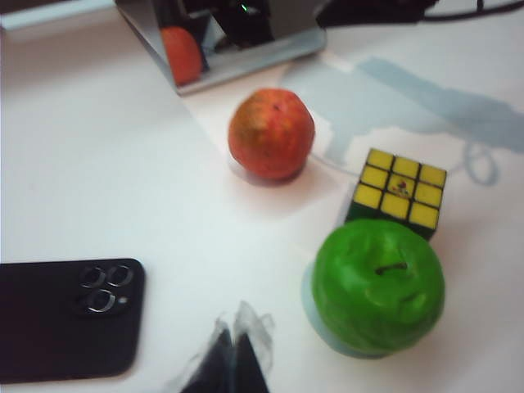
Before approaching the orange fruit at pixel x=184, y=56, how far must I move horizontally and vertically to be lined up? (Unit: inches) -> Correction is 3.1 in left and 0.8 in up.
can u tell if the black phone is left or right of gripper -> I'm going with left.
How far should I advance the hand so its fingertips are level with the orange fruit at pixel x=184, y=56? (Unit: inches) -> Still 13.2 in.
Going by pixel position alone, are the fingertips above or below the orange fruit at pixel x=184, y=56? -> In the image, the fingertips are below the orange fruit at pixel x=184, y=56.
